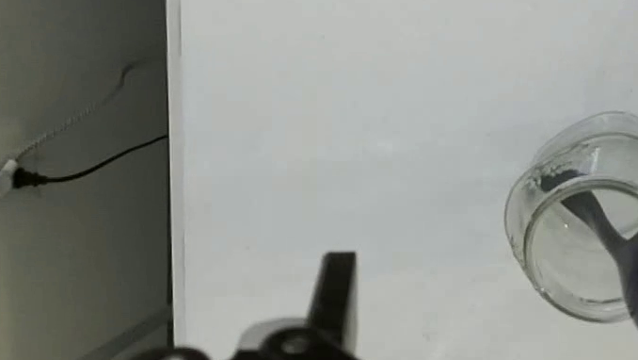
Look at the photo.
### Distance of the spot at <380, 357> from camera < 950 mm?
Yep

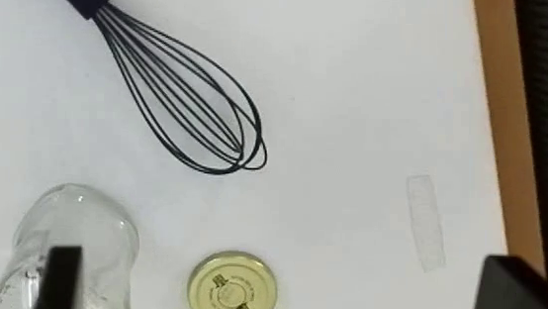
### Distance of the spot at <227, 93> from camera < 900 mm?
Yep

